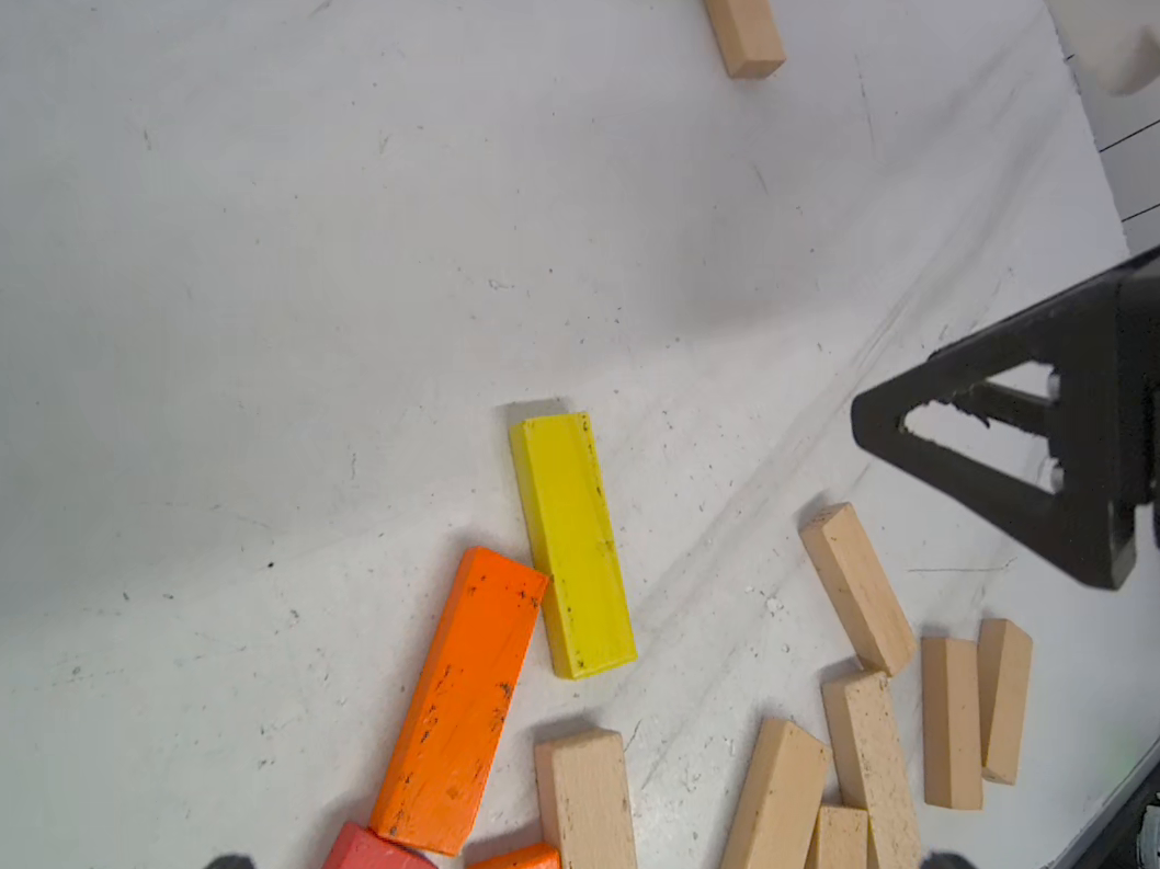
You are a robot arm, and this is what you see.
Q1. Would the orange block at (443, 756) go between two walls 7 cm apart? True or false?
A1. true

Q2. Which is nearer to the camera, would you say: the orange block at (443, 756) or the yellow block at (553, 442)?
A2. the orange block

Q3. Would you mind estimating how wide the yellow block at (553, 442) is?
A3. 3.1 cm

